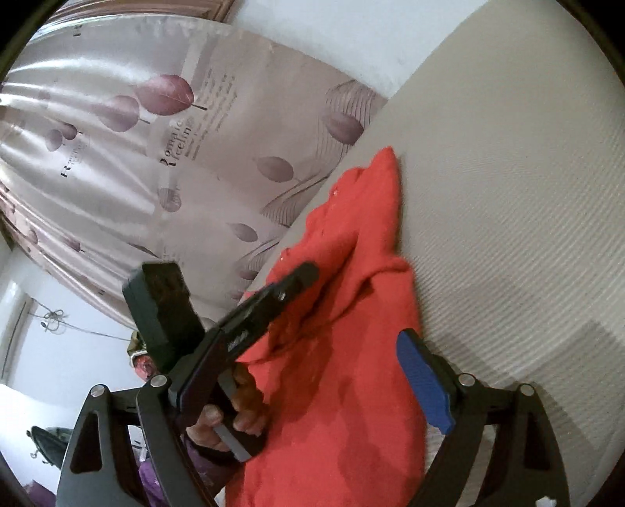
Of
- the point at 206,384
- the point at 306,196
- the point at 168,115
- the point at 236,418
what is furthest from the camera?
the point at 306,196

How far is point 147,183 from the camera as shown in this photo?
48.8 cm

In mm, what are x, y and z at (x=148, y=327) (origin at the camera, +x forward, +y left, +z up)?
(145, 121, -47)

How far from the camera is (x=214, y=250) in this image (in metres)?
0.66

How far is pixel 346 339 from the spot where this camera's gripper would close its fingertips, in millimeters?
59

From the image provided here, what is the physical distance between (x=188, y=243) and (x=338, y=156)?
1.566ft

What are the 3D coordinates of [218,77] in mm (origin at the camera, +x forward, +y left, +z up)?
(302, 163, 328)

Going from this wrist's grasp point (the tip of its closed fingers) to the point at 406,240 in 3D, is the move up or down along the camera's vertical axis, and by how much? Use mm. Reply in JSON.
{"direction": "up", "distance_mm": 55}

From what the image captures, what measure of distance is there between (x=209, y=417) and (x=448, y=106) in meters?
0.36

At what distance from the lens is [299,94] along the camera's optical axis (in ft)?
1.09

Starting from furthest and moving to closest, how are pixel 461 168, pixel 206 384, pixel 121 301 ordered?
pixel 121 301, pixel 461 168, pixel 206 384

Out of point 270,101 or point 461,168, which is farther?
point 270,101

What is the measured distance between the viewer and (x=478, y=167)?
0.406ft

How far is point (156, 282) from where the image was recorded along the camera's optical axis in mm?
164

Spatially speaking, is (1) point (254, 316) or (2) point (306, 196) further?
(2) point (306, 196)

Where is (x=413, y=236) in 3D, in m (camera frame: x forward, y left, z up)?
(0.166, -0.076, 0.021)

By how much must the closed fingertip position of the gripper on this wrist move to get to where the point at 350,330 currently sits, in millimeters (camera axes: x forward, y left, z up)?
(49, -29, -14)

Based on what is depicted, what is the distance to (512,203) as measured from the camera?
93 millimetres

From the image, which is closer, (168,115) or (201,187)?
(168,115)

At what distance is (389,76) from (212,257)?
0.64m

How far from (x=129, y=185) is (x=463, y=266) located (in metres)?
0.71

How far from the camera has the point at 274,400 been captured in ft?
0.75

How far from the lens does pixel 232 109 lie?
34.7 centimetres

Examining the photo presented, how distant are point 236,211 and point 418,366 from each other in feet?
1.82

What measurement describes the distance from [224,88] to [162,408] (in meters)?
0.46

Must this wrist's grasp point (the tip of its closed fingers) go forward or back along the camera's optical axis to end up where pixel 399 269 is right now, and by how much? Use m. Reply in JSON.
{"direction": "forward", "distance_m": 0.024}

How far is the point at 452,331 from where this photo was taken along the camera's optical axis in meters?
0.11
